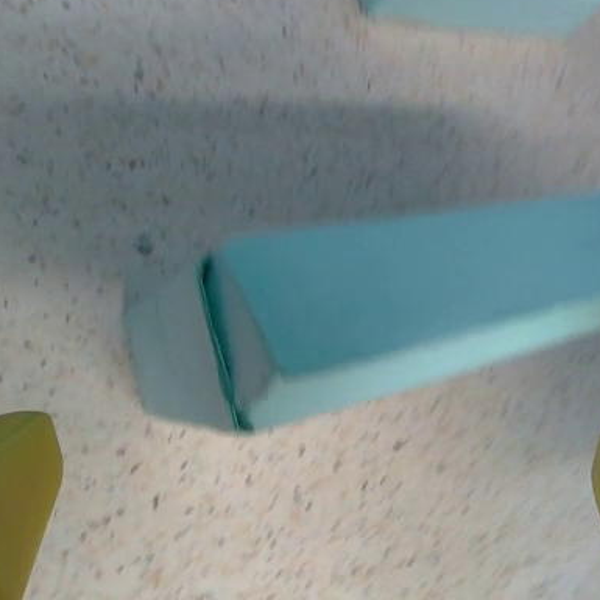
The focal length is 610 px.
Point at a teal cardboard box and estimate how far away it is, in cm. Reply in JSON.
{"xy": [295, 323], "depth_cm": 13.0}
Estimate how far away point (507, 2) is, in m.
0.322
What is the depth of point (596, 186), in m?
0.361
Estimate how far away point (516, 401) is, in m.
0.297
